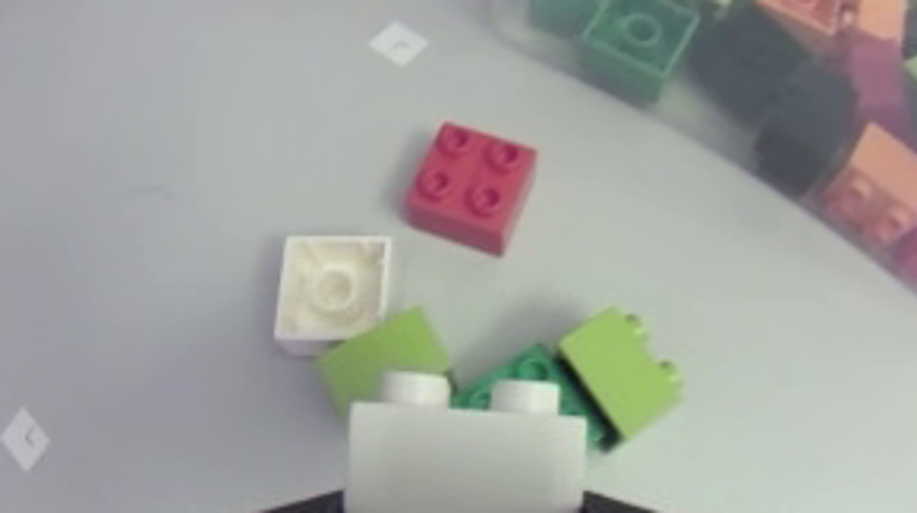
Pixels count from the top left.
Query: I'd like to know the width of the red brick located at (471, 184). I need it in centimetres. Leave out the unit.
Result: 3.3
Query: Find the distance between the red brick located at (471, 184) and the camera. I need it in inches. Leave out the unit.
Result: 8.4
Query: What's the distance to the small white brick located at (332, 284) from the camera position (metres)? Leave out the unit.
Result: 0.206
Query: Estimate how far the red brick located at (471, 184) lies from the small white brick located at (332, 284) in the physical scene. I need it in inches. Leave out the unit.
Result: 2.0
